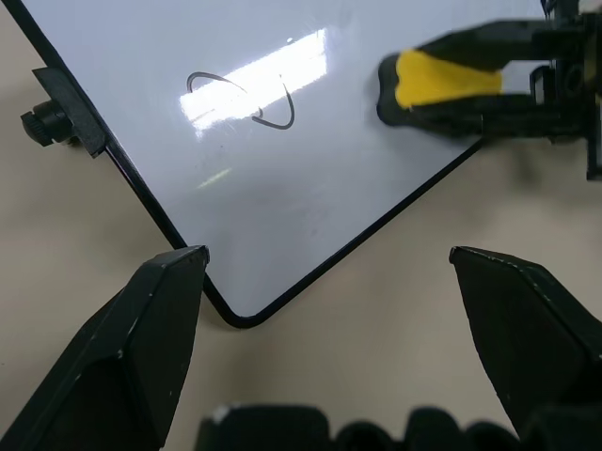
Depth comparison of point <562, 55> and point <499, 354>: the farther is point <562, 55>.
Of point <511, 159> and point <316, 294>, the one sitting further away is point <511, 159>.
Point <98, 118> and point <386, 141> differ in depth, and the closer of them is point <98, 118>.
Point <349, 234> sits 17.9 cm from the camera.
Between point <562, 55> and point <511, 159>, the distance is 6.6 cm.
